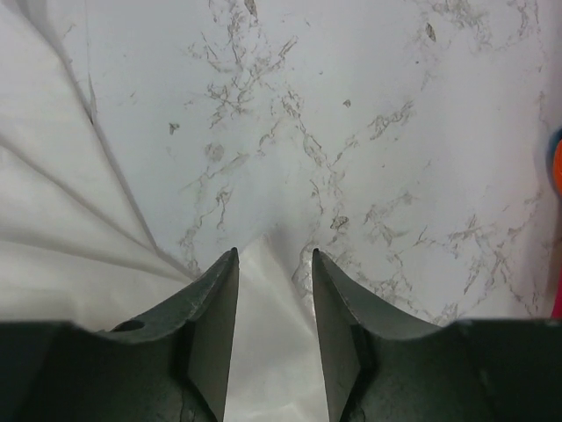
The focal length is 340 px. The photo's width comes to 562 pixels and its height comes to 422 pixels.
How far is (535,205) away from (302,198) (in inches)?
6.43

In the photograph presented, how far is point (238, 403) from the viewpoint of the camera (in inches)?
8.68

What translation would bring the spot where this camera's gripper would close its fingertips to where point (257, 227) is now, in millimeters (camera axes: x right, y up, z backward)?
(-12, 11, -79)

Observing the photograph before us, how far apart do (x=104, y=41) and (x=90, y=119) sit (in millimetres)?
54

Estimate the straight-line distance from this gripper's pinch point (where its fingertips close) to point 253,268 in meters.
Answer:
0.080

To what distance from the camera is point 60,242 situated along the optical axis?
221mm

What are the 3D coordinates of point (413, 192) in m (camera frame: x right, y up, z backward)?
(0.091, 0.013, -0.234)

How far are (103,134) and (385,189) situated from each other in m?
0.193

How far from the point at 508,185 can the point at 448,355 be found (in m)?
0.247

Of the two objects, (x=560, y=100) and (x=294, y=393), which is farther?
(x=560, y=100)

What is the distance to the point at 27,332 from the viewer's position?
0.034 meters

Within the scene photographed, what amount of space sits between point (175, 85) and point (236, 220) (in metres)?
0.100

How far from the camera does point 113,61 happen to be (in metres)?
0.230

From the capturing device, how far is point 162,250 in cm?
22.4

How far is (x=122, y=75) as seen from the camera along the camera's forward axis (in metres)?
0.229

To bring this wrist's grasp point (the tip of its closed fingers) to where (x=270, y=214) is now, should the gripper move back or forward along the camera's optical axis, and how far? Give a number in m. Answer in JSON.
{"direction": "forward", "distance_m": 0.079}

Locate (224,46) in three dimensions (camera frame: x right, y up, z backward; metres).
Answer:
(-0.038, 0.113, -0.234)

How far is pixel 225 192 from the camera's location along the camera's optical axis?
0.228 metres

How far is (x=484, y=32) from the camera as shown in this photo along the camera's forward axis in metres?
0.243

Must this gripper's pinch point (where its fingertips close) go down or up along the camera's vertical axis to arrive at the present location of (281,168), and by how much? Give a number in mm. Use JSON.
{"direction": "up", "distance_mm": 50}

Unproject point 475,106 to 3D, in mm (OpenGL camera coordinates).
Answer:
(138, 74, -239)

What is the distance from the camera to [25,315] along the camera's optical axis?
217 mm

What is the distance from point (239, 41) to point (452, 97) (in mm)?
154
